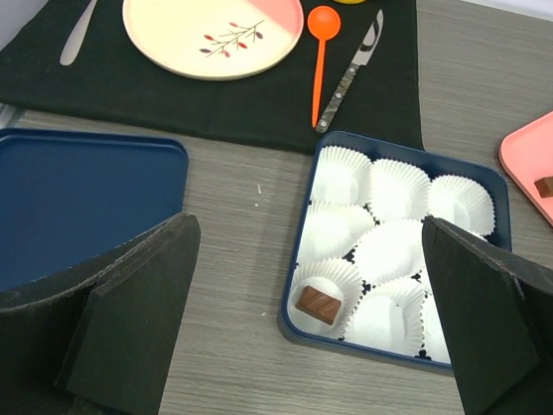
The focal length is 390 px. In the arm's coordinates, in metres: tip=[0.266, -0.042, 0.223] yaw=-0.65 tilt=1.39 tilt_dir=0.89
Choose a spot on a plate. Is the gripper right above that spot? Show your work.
Plate: pixel (210, 13)
Spot straight below the gripper: (279, 307)
Gap right in the picture ~ -0.093 m
Gap up in the picture ~ 0.344 m
Picture right, in the arm's axes = (cos(yaw), sin(yaw)) = (cos(-0.65), sin(-0.65)) = (0.796, -0.605)
Picture up, in the arm's axes = (-sin(yaw), cos(yaw)) = (0.605, 0.796)
Move = gap right * picture right + gap up * picture up = -0.093 * (0.796, -0.605) + 0.344 * (0.605, 0.796) = (0.134, 0.330) m
New position = tip + move = (0.266, -0.042) + (0.134, 0.330) = (0.400, 0.288) m
Length of the move = sqrt(0.134**2 + 0.330**2) = 0.356 m
Lined up (within 0.02 m)? 0.356 >= 0.02, so no
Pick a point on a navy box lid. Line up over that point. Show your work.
Navy box lid: pixel (80, 197)
Spot straight below the gripper: (279, 307)
Gap right in the picture ~ -0.180 m
Gap up in the picture ~ 0.102 m
Picture right, in the arm's axes = (cos(yaw), sin(yaw)) = (cos(-0.65), sin(-0.65)) = (0.796, -0.605)
Picture up, in the arm's axes = (-sin(yaw), cos(yaw)) = (0.605, 0.796)
Move = gap right * picture right + gap up * picture up = -0.180 * (0.796, -0.605) + 0.102 * (0.605, 0.796) = (-0.082, 0.190) m
New position = tip + move = (0.266, -0.042) + (-0.082, 0.190) = (0.184, 0.148) m
Length of the move = sqrt((-0.082)**2 + 0.190**2) = 0.207 m
Already lined up (within 0.02 m)? 0.207 >= 0.02, so no
